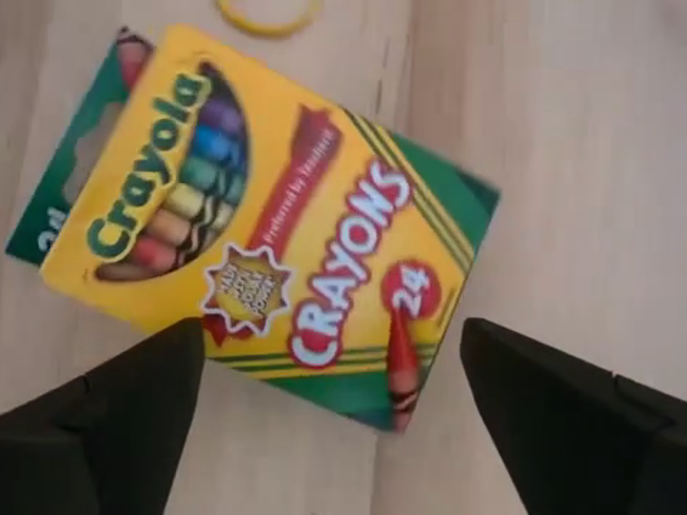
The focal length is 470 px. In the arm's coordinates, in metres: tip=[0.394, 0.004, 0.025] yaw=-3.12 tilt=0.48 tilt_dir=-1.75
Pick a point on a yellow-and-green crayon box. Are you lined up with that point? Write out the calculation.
Yellow-and-green crayon box: pixel (261, 228)
Going straight down, the gripper lands at: (335, 342)
Error right in the image ≈ -0.017 m
Error up in the image ≈ 0.027 m
Image right, in the arm's axes = (cos(yaw), sin(yaw)) = (cos(-3.12), sin(-3.12)) = (-1.000, -0.022)
Image up, in the arm's axes = (-sin(yaw), cos(yaw)) = (0.022, -1.000)
Move = error right × image right + error up × image up = -0.017 × (-1.000, -0.022) + 0.027 × (0.022, -1.000) = (0.018, -0.027) m
New position = tip + move = (0.394, 0.004) + (0.018, -0.027) = (0.412, -0.023) m
Length of the move = √(0.018² + (-0.027)²) = 0.032 m
Lined up (within 0.02 m)? 0.032 ≥ 0.02, so no
